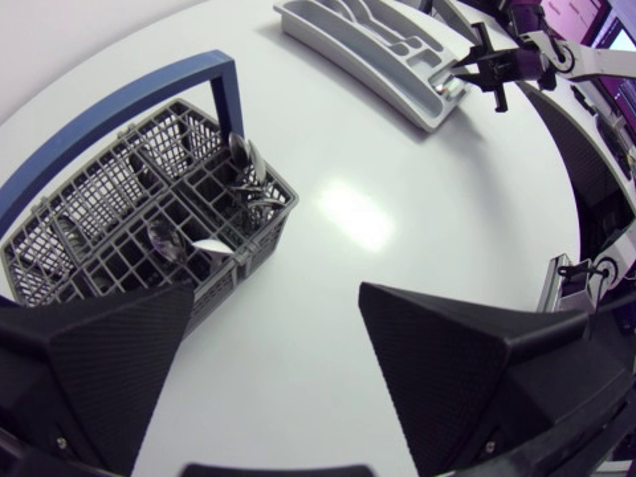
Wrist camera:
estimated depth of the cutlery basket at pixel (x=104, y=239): 17.0 cm
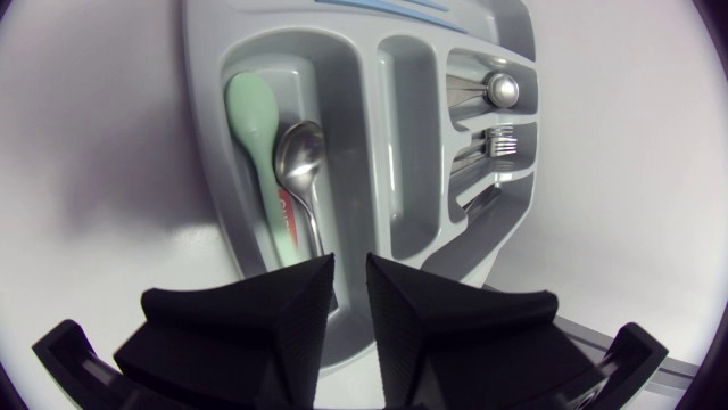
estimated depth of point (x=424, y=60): 12.5 cm
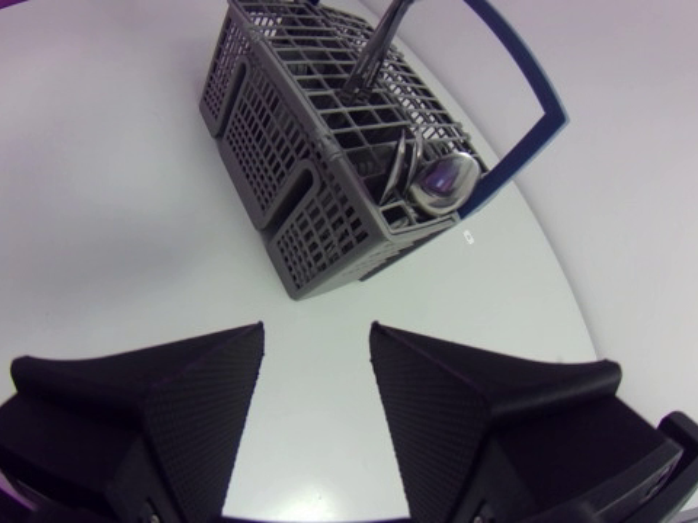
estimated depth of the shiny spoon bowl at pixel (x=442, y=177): 16.1 cm
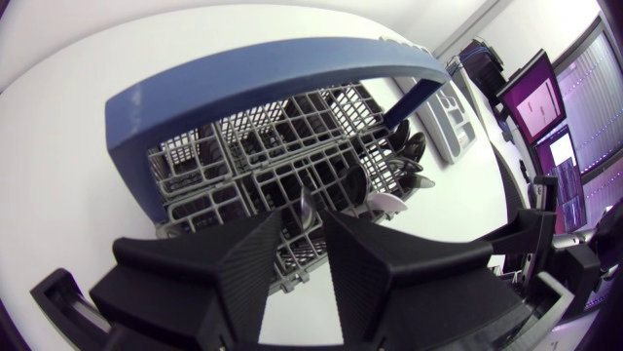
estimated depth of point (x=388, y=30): 67.4 cm
